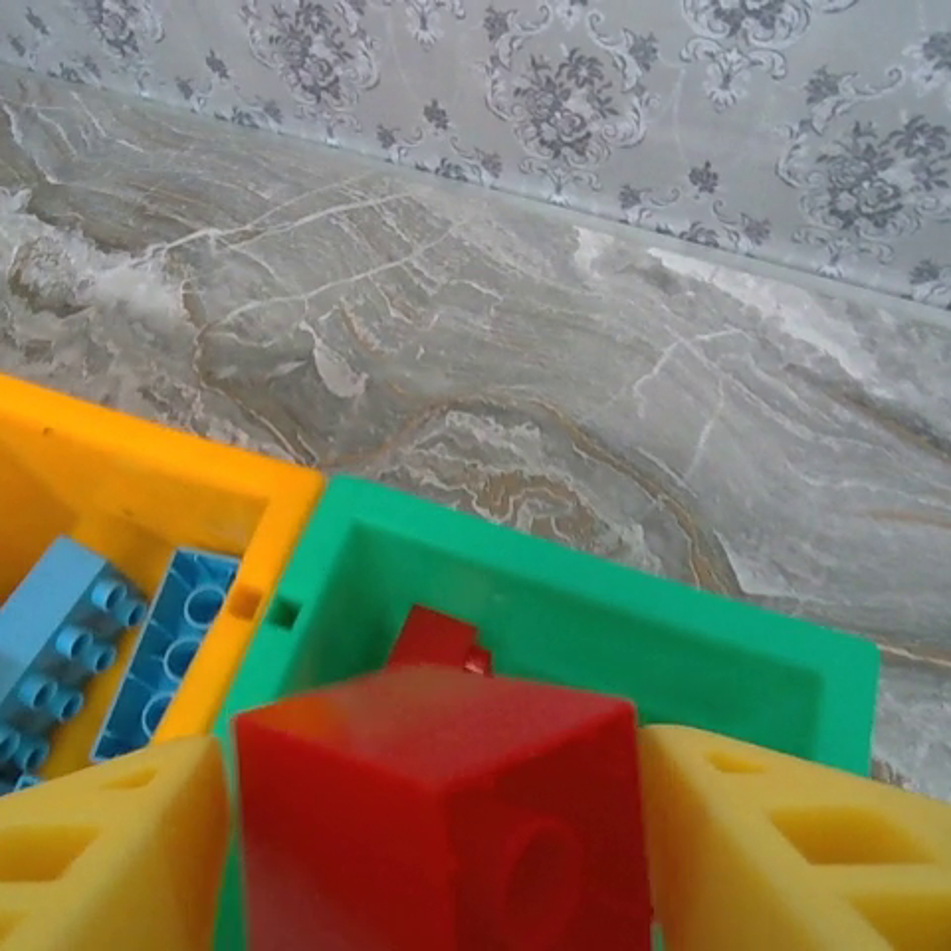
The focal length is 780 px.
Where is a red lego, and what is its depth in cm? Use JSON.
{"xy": [440, 773], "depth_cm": 7.5}
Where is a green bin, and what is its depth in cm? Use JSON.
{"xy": [579, 605], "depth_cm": 16.4}
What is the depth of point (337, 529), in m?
0.173
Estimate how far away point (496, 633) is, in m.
0.189
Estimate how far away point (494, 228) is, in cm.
31.9
